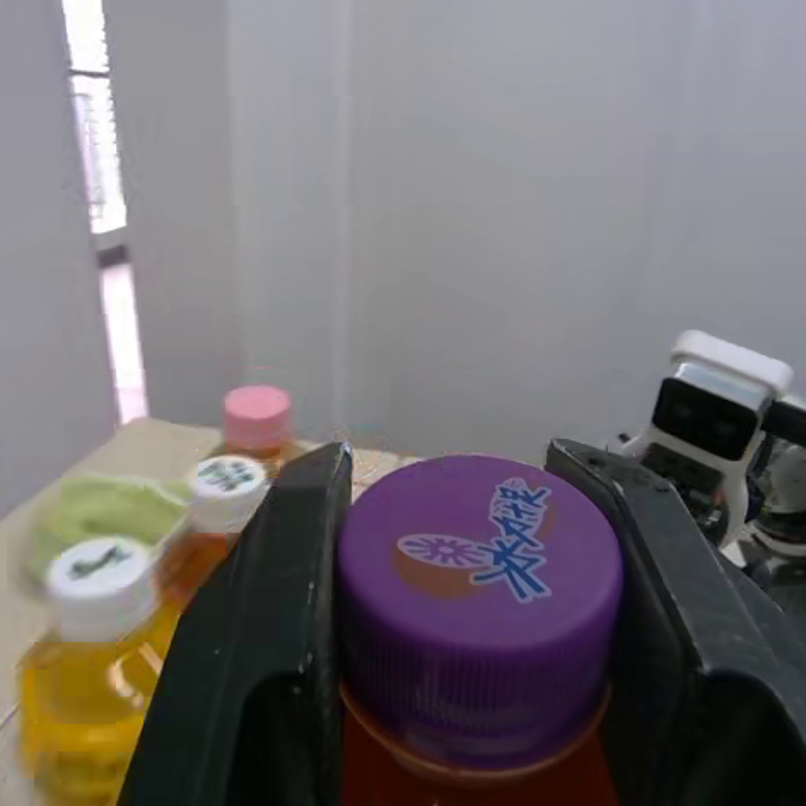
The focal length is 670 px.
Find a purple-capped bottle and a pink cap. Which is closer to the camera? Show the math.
Purple-capped bottle: at (478, 566), depth ≈ 7.0 cm
Pink cap: at (258, 408), depth ≈ 29.3 cm
Depths: 7.0 < 29.3
Closer: purple-capped bottle
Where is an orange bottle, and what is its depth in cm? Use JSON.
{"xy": [227, 482], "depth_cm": 25.8}
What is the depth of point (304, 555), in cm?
6.7
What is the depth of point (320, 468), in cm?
8.4
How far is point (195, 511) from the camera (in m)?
0.256
